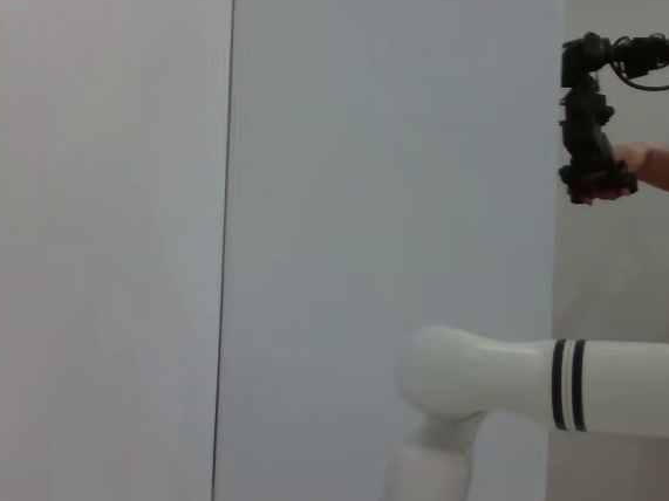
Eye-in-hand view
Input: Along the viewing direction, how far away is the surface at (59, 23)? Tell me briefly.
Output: Seen from the camera, the surface at (59, 23) lies at a depth of 575 mm.
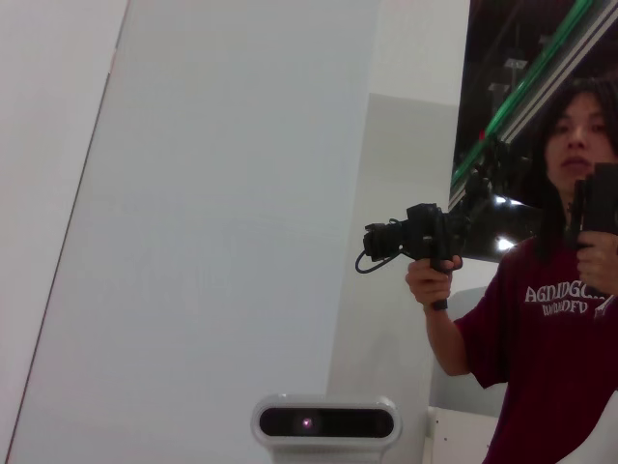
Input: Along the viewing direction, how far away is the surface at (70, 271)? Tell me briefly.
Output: Seen from the camera, the surface at (70, 271) lies at a depth of 809 mm.
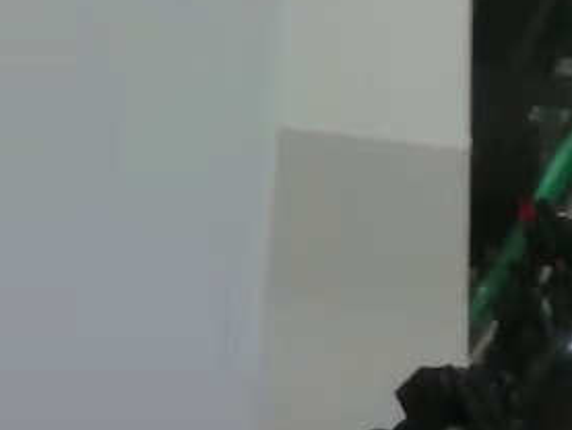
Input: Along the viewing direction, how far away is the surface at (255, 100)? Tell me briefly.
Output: Seen from the camera, the surface at (255, 100) lies at a depth of 942 mm.
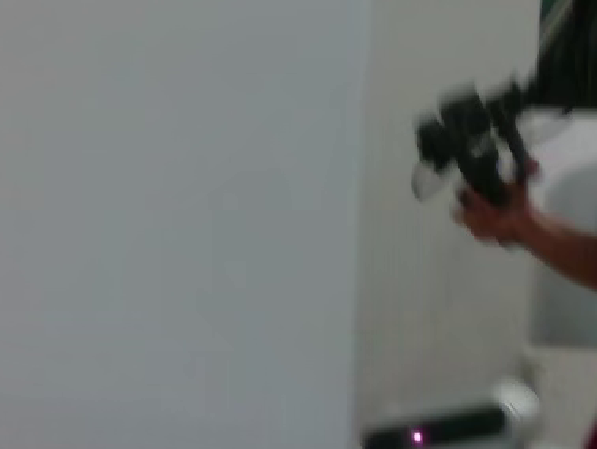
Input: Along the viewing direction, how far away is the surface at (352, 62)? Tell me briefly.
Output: Seen from the camera, the surface at (352, 62) lies at a depth of 830 mm.
